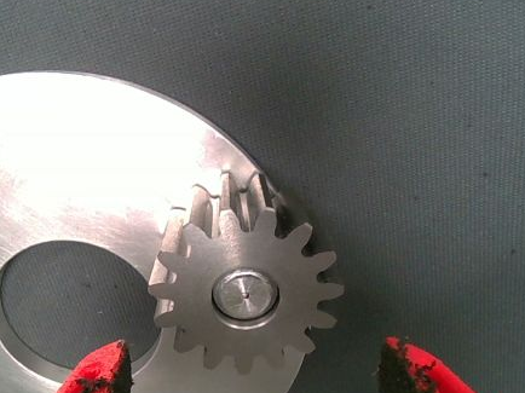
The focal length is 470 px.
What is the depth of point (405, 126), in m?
0.120
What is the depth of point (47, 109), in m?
0.112
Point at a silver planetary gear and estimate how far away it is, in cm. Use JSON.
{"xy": [240, 290], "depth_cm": 10.0}
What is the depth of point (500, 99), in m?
0.117
